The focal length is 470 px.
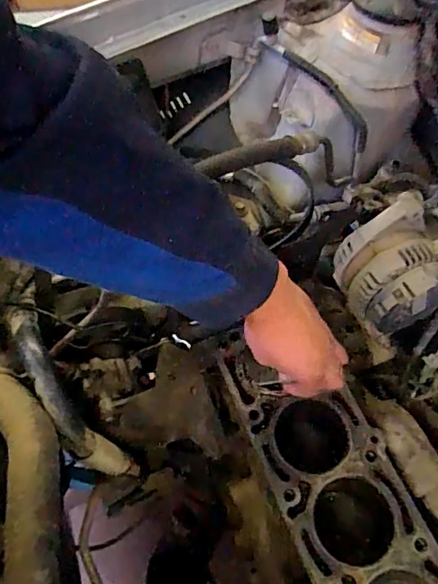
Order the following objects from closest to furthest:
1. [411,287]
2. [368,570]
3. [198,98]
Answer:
[368,570]
[411,287]
[198,98]

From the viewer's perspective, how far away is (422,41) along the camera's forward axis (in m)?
0.575

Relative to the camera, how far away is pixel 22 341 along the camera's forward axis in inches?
19.13

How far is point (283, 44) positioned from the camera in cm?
63.5

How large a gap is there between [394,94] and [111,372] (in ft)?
1.704

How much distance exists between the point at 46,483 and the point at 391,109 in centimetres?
59.8

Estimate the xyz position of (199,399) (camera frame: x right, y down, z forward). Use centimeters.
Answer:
(-2.4, 13.5, 59.2)

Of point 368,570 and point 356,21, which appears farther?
point 356,21

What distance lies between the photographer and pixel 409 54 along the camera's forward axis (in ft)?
1.910

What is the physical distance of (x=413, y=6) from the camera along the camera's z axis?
0.576 m

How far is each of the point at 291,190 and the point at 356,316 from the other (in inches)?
8.43

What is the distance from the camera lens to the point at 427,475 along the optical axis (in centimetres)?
49.8

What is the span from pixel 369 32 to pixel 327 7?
121 millimetres

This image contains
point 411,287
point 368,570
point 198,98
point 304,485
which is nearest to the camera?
point 368,570

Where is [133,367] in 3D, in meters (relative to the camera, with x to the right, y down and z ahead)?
(-0.112, 0.099, 0.622)

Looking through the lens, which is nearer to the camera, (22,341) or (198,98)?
(22,341)

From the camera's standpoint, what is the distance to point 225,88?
2.433 ft

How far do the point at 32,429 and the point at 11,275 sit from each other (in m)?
0.265

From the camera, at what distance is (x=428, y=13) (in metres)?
0.571

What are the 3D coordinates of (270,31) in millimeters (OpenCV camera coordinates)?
(72, -359, 633)

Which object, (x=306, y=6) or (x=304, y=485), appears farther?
(x=306, y=6)

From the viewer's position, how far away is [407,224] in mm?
607

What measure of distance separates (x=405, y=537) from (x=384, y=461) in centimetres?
7.5
